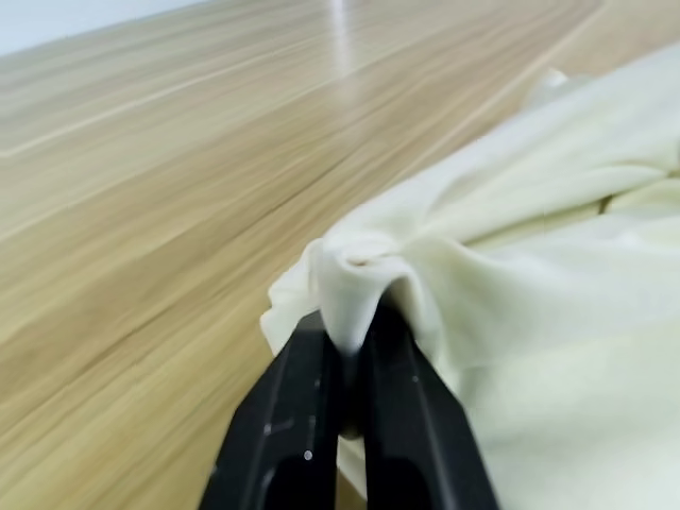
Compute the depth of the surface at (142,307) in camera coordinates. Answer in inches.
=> 5.1
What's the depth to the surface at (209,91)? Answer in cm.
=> 27.3
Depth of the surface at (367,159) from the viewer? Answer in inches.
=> 7.5
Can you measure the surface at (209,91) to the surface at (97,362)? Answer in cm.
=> 24.7
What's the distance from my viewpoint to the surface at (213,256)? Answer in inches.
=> 5.8
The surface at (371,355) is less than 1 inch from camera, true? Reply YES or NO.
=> NO
